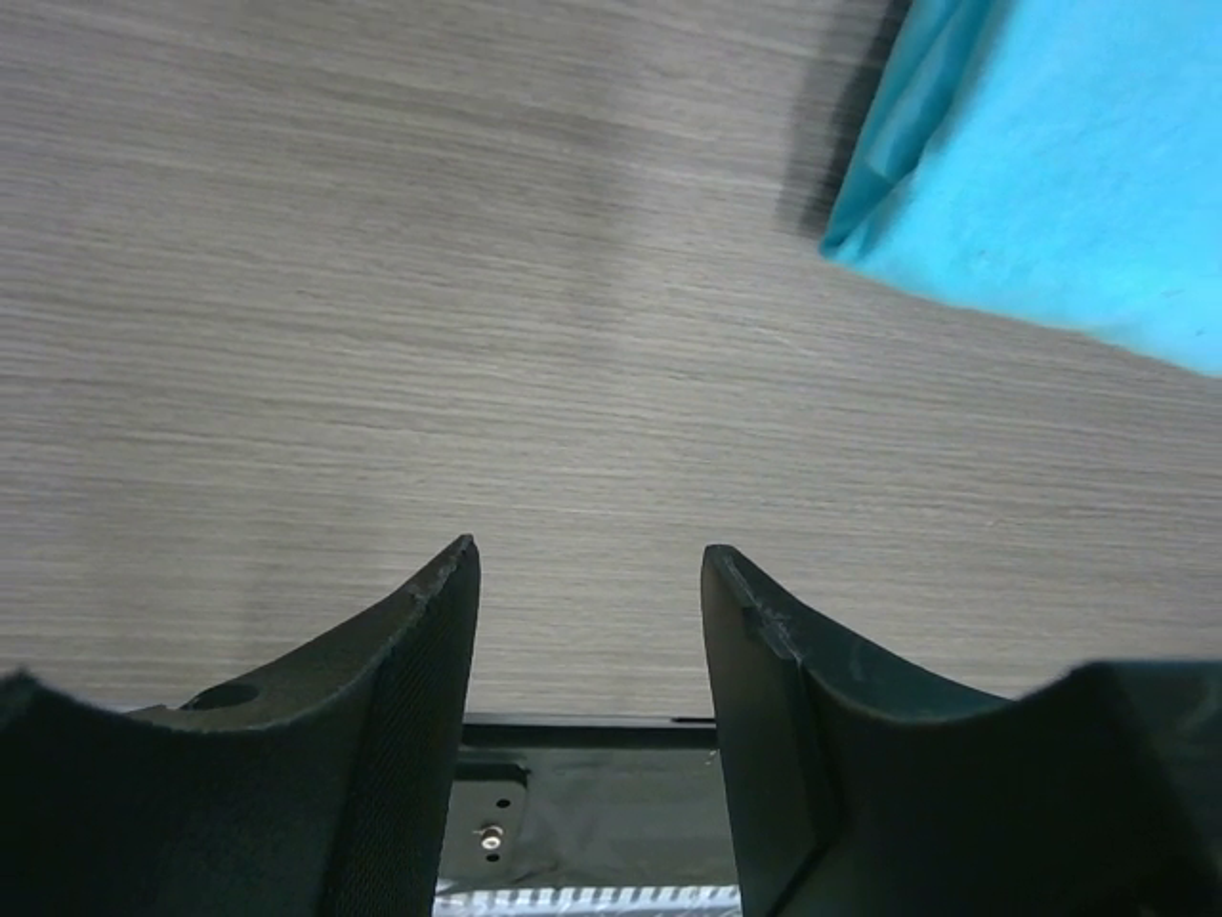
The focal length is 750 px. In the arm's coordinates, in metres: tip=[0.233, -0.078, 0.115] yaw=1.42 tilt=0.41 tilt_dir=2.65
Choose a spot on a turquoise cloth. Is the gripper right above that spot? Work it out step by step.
Turquoise cloth: pixel (1033, 180)
Spot straight below the gripper: (550, 369)
Gap right in the picture ≈ 0.124 m
Gap up in the picture ≈ 0.061 m
Picture right, in the arm's axes = (cos(yaw), sin(yaw)) = (cos(1.42), sin(1.42)) = (0.150, 0.989)
Picture up, in the arm's axes = (-sin(yaw), cos(yaw)) = (-0.989, 0.150)
Move = gap right · picture right + gap up · picture up = 0.124 · (0.150, 0.989) + 0.061 · (-0.989, 0.150) = (-0.042, 0.132) m
Goal = tip + move = (0.233, -0.078) + (-0.042, 0.132) = (0.191, 0.054) m
Length of the move = √((-0.042)² + 0.132²) = 0.139 m
Lined up (within 0.02 m)? 0.139 ≥ 0.02, so no
